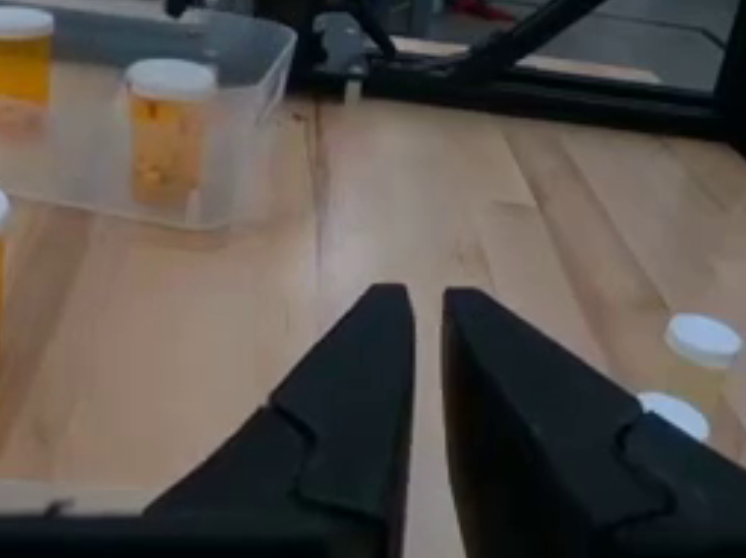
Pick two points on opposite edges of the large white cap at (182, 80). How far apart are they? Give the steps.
Actual size ≈ 4.6 cm
Edges: (127, 76), (215, 83)
Apparent size = √((215 - 127)² + (83 - 76)²) = 88 px
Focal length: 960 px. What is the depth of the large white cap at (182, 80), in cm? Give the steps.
Distance from the camera = focal length · actual size / apparent size = 960 · 4.6 / 88 = 50.2 cm
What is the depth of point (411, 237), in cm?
54.8
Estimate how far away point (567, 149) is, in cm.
71.7
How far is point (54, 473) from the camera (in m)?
0.334
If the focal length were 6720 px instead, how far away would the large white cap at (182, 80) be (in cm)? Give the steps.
Distance from the camera = focal length · actual size / apparent size = 6720 · 4.6 / 88 = 351.3 cm
